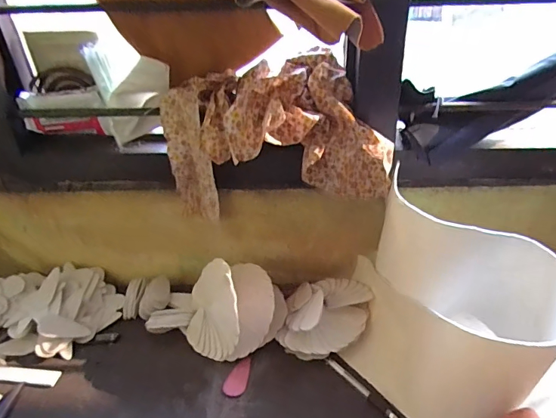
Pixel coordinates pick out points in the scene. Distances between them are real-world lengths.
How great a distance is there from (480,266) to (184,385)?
422mm

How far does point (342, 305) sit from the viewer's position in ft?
2.021

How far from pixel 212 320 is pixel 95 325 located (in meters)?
0.209

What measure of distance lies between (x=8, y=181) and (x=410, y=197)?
0.617 metres

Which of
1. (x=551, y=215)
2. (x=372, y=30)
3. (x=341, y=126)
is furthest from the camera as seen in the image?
(x=551, y=215)

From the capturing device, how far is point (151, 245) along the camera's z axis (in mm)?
733

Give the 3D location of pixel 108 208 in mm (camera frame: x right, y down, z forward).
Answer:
(-269, -1, 686)

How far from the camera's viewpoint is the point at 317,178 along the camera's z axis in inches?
24.86

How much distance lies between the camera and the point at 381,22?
1.666 ft

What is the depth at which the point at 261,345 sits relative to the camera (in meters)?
0.596

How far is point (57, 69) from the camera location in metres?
0.647

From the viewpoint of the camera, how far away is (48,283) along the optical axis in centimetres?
68.1

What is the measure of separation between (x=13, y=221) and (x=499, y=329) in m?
0.738

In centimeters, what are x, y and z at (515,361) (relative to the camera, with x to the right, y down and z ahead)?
(25.0, 16.1, 42.8)

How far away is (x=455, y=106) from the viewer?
594 millimetres

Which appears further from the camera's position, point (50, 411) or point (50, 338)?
point (50, 338)

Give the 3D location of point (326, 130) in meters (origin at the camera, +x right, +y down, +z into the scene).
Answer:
(0.069, -0.110, 0.587)

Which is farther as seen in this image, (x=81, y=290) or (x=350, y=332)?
(x=81, y=290)

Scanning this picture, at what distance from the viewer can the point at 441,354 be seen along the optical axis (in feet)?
1.552

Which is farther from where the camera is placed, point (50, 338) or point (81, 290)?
point (81, 290)

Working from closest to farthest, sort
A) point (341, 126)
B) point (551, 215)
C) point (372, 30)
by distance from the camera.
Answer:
point (372, 30) < point (341, 126) < point (551, 215)

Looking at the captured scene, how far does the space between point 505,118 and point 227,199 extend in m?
0.429

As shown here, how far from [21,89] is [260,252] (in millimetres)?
427
